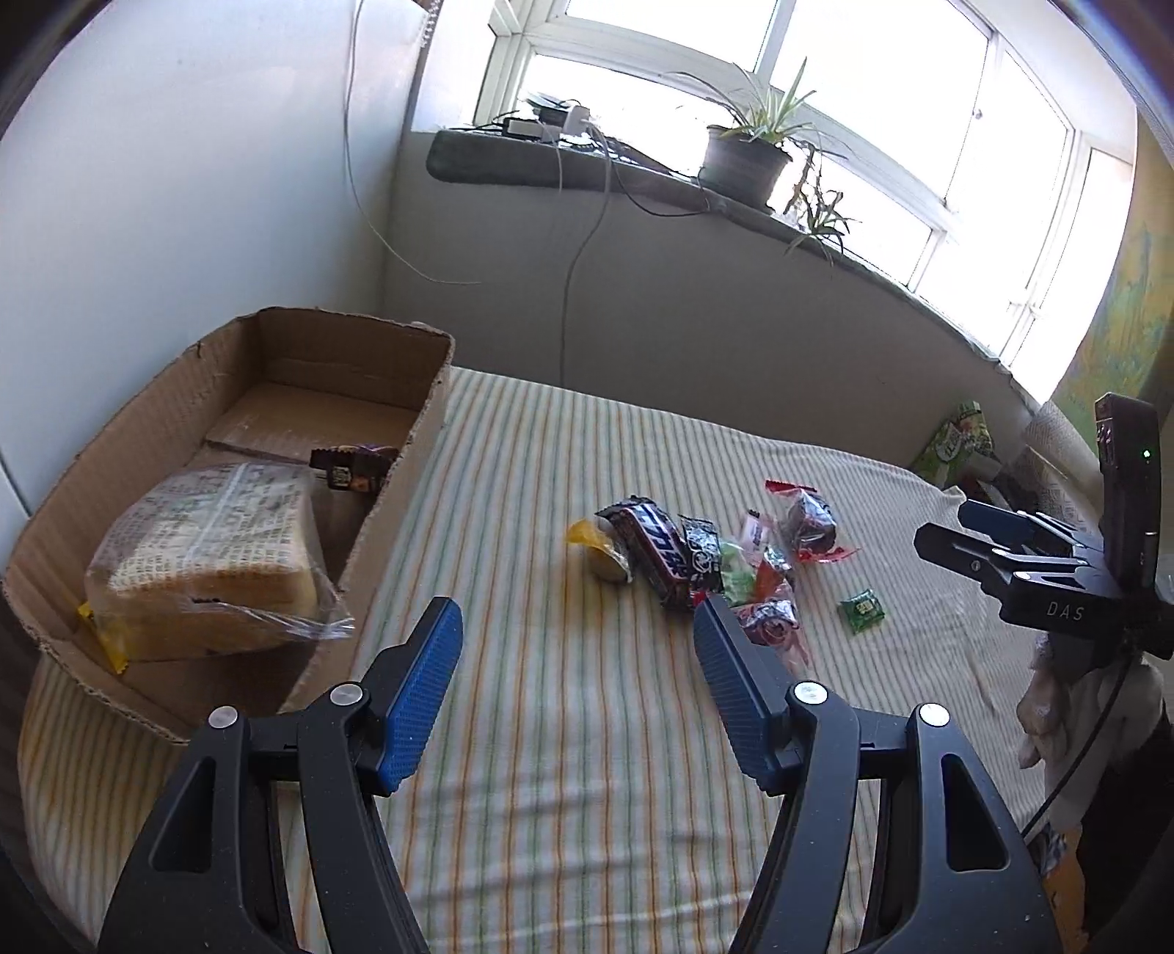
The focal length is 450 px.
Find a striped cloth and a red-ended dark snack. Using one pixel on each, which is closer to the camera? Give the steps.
Striped cloth: pixel (577, 806), depth ~ 14.5 cm
Red-ended dark snack: pixel (642, 525), depth ~ 24.6 cm
Compare the depths: 14.5 < 24.6
Closer to the camera: striped cloth
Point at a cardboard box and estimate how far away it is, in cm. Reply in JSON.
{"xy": [287, 382], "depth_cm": 28.0}
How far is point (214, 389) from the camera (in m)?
0.224
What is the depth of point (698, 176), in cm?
58.2
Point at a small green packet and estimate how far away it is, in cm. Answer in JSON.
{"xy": [862, 610], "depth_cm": 26.1}
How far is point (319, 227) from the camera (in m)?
0.369
